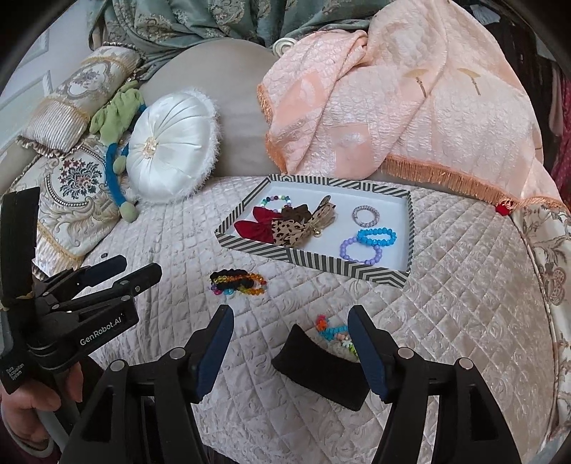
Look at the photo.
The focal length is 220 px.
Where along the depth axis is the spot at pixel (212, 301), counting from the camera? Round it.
~32 cm

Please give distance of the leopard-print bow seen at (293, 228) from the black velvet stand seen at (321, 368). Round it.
~23 cm

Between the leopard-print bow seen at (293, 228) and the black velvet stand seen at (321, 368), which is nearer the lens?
The black velvet stand

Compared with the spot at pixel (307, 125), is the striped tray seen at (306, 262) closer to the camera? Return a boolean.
True

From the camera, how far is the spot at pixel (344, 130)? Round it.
~46 cm

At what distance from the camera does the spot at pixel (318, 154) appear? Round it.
~52 cm

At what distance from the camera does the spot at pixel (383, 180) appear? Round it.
~50 cm

